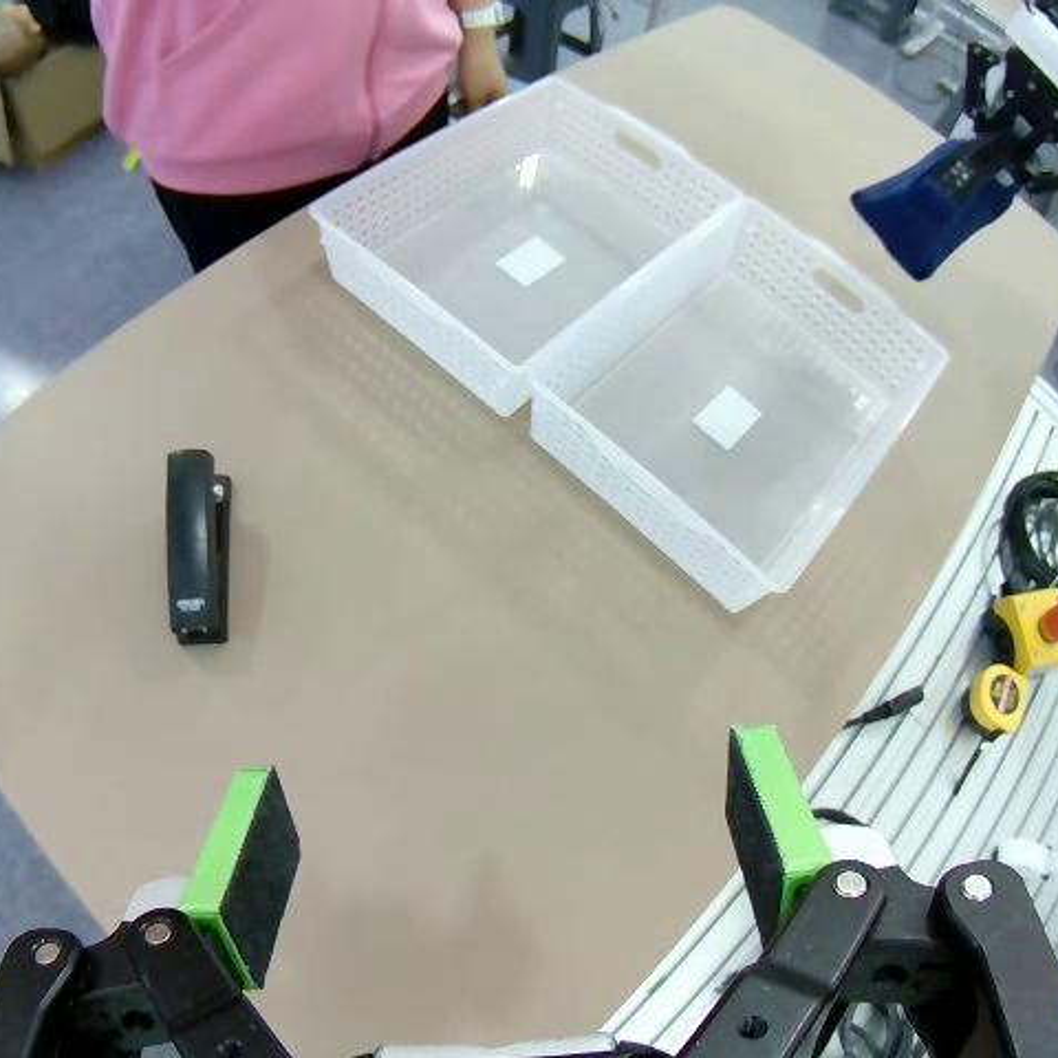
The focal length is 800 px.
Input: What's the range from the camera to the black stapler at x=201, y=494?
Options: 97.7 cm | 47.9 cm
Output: 47.9 cm
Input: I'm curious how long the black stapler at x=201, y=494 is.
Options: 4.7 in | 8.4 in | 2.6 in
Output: 4.7 in
